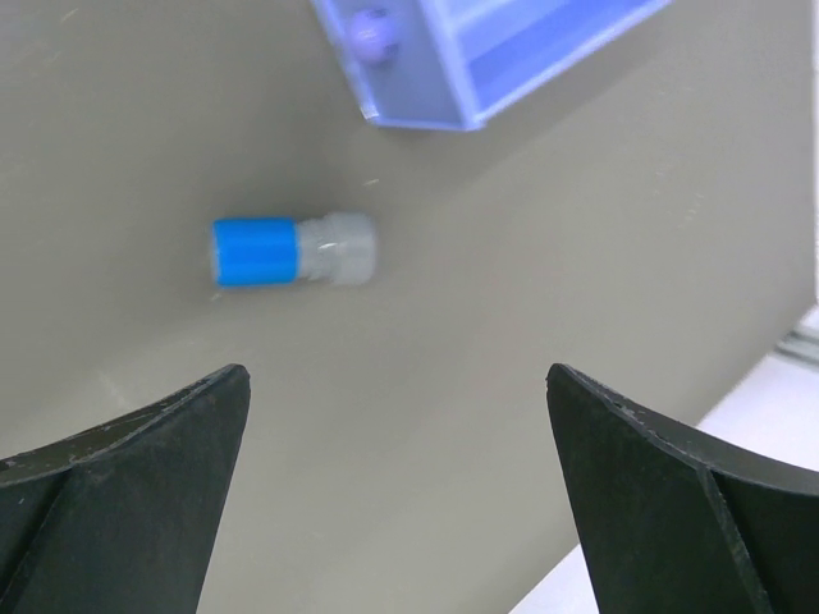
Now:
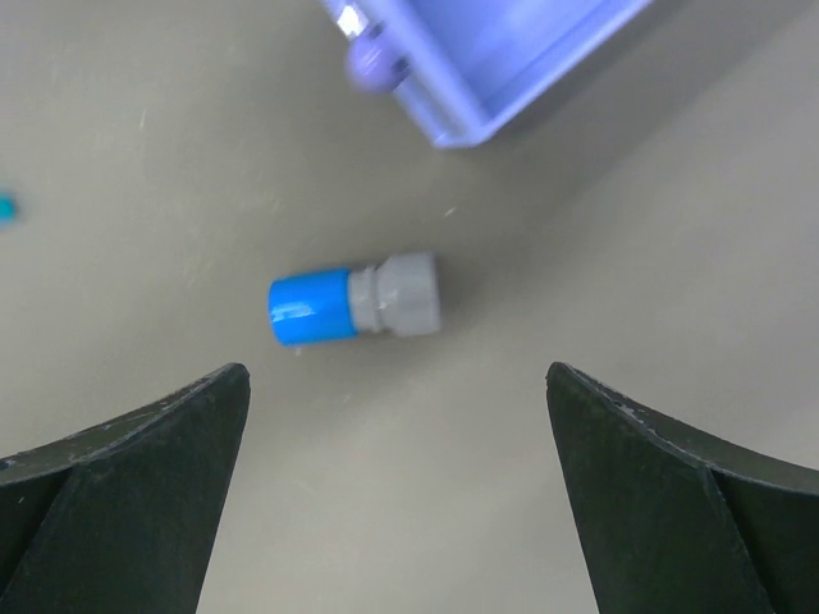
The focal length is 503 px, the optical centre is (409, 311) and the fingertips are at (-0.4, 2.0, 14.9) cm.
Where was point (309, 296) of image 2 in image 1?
[257, 238]
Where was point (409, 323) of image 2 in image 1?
[348, 274]
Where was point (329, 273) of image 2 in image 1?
[275, 220]
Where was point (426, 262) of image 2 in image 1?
[368, 223]
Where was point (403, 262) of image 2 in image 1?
[347, 220]
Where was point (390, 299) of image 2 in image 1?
[337, 251]
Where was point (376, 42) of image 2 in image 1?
[377, 23]
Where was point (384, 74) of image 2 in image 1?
[378, 52]
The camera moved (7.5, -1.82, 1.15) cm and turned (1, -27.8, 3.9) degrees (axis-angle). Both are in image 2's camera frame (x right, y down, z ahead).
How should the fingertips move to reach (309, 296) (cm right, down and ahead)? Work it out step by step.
In image 1: (257, 238)
Lens distortion: small
Corrected for the turn = (257, 238) rotated by (-1, 27.8, -3.9) degrees = (502, 251)
Parallax in x = 502 - 309 = 193 px
Pixels from centre = 502 - 409 = 93 px
Depth = (focal length * move right - pixels from centre * move ahead) / parallax = (503 * 7.5 - 93 * 1.15) / 193 = (3772.5 - 106.95) / 193 = 3665.55 / 193 = 19.0 cm
Right of the camera = (x - centre x) * depth / focal length = (309 - 409) * 19.0 / 503 = -3.8 cm
Down from the camera = (y - centre y) * depth / focal length = (296 - 311) * 19.0 / 503 = -0.6 cm
Offset = (right, down, depth) - fingertips = (-3.8, -0.6, 19.0) - (-0.4, 2.0, 14.9) = (-3.4, -2.6, 4.1) cm
Between the fingers? no
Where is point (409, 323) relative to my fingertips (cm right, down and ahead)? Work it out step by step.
In image 1: (348, 274)
Lens distortion: small
Corrected for the turn = (348, 274) rotated by (-1, 27.8, -3.9) degrees = (598, 277)
Parallax in x = 598 - 409 = 189 px
Pixels from centre = 598 - 409 = 189 px
Depth = (focal length * move right - pixels from centre * move ahead) / parallax = (503 * 7.5 - 189 * 1.15) / 189 = (3772.5 - 217.35) / 189 = 3555.15 / 189 = 18.8 cm
Right of the camera = (x - centre x) * depth / focal length = (409 - 409) * 18.8 / 503 = 0.0 cm
Down from the camera = (y - centre y) * depth / focal length = (323 - 311) * 18.8 / 503 = 0.4 cm
Offset = (right, down, depth) - fingertips = (0.0, 0.4, 18.8) - (-0.4, 2.0, 14.9) = (0.4, -1.6, 3.9) cm
Between the fingers? no
